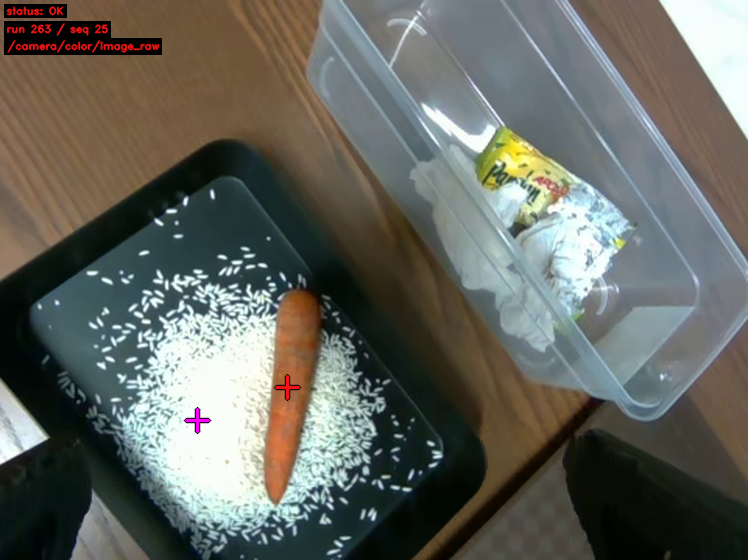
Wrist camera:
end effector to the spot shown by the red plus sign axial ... 178 mm
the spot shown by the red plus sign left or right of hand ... Left
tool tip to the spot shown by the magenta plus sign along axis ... 173 mm
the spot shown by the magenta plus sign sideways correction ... Left by 78 mm
